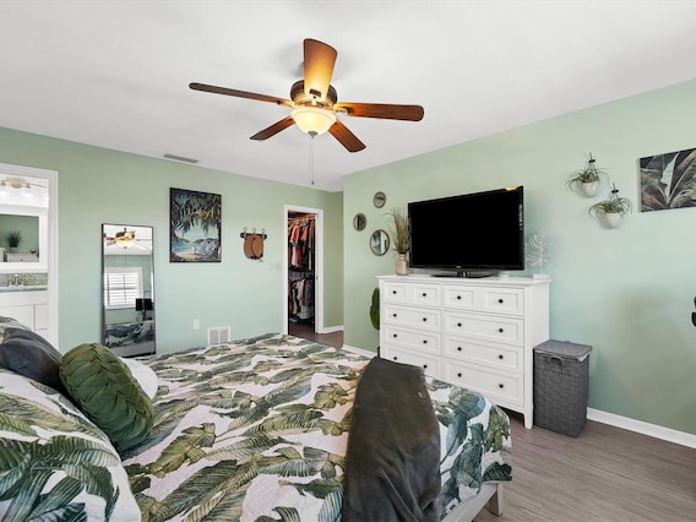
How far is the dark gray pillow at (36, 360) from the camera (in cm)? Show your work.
Edge pixels: (5, 328), (64, 394)
Actual span ≈ 30.0 cm
Span in the image = √((64 - 5)² + (394 - 328)²) = 89 px
Focal length ≈ 340 px
Depth = focal length · actual span / span in the image = 340 · 30.0 / 89 = 114.6 cm
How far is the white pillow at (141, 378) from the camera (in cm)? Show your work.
Edge pixels: (122, 357), (153, 399)
Actual span ≈ 23.4 cm
Span in the image = √((153 - 122)² + (399 - 357)²) = 52 px
Depth = focal length · actual span / span in the image = 340 · 23.4 / 52 = 153.0 cm
